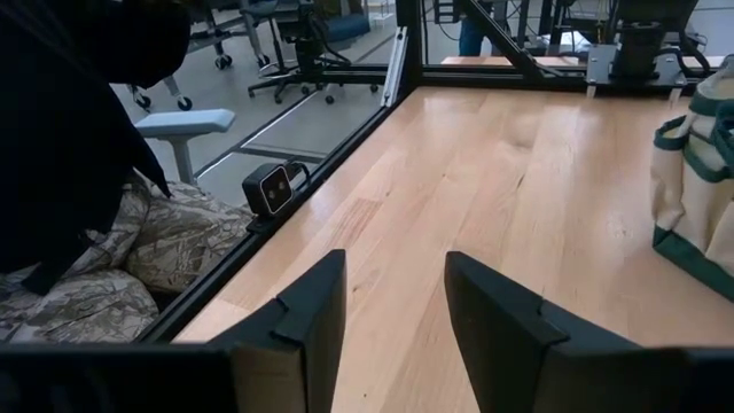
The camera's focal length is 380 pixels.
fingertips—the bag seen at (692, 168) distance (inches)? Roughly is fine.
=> Distance is 12 in.
